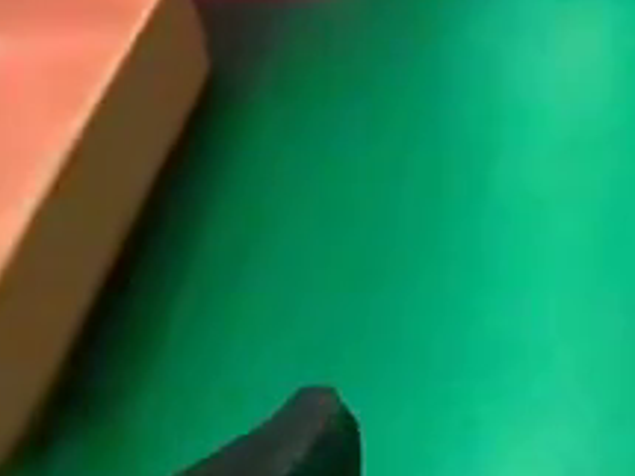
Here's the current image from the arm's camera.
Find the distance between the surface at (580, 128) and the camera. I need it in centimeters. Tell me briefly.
In this image, the depth of the surface at (580, 128) is roughly 29.1 cm.
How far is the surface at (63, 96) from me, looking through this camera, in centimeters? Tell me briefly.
The surface at (63, 96) is at a depth of 36.6 cm.
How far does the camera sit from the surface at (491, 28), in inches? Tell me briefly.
The surface at (491, 28) lies at roughly 12.9 in from the camera.
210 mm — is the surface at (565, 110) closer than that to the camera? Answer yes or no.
no
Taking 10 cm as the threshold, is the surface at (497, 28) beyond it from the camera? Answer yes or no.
yes
